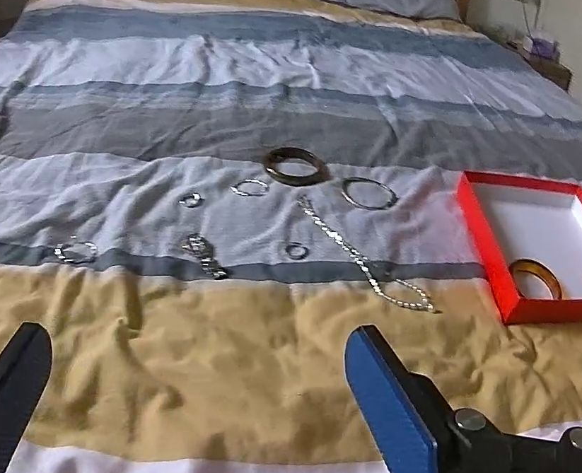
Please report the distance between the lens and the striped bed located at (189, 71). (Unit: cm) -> The striped bed located at (189, 71) sits about 77.0 cm away.
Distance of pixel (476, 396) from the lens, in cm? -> 31.5 cm.
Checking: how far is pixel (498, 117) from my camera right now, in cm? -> Maybe 77.4 cm.
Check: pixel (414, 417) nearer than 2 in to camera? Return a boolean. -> False
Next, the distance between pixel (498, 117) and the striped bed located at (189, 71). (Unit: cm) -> Estimated: 61.4 cm.
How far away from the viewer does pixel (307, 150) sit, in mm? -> That's 579 mm.
